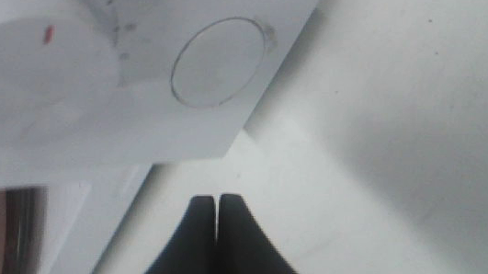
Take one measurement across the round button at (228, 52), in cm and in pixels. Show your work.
Actual span ≈ 3.4 cm
Edge pixels: (180, 101), (257, 24)
Span in pixels = √((257 − 180)² + (101 − 24)²) = 109 px
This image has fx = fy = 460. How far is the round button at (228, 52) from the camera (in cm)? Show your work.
Distance = focal length × actual span ÷ span in pixels = 460 × 3.4 ÷ 109 = 14.3 cm
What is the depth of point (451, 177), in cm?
13.9
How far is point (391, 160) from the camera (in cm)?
15.3
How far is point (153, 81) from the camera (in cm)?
13.6
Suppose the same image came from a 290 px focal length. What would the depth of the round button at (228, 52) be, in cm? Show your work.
Distance = focal length × actual span ÷ span in pixels = 290 × 3.4 ÷ 109 = 9.0 cm
